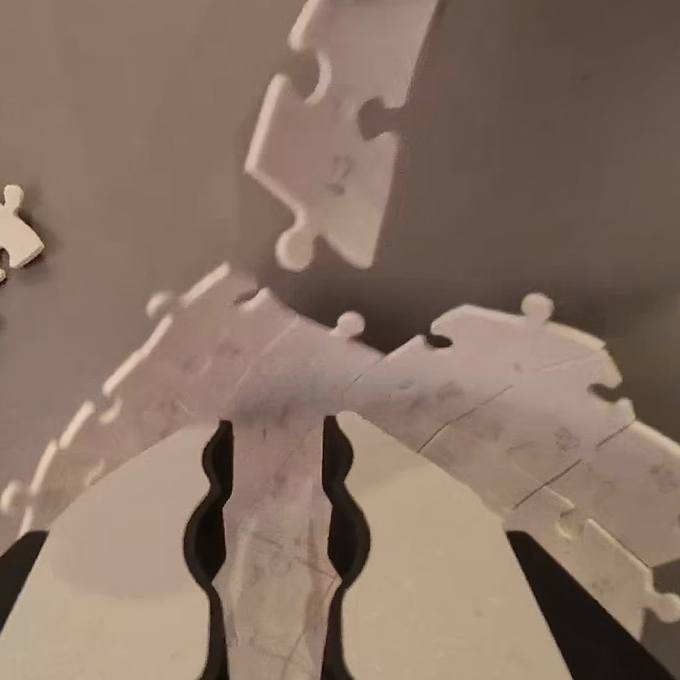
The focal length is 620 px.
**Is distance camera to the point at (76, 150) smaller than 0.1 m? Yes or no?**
No

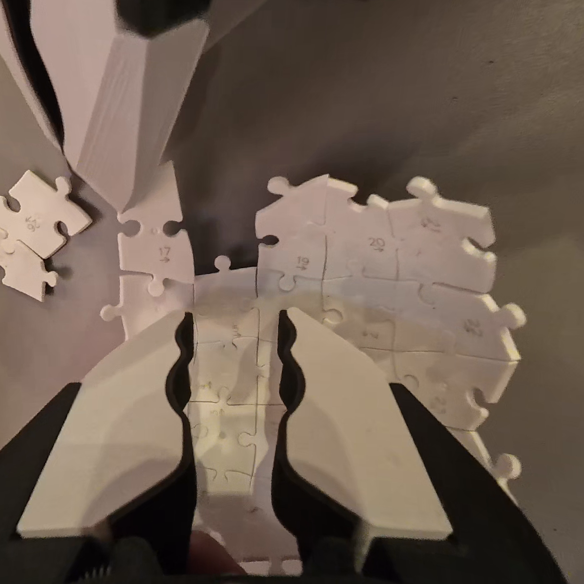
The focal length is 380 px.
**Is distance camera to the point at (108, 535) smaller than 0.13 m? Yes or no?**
Yes

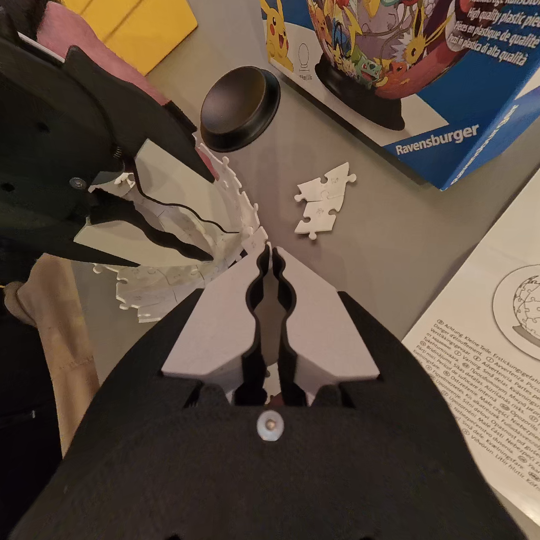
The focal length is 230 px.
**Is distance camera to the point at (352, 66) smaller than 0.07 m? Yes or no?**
No

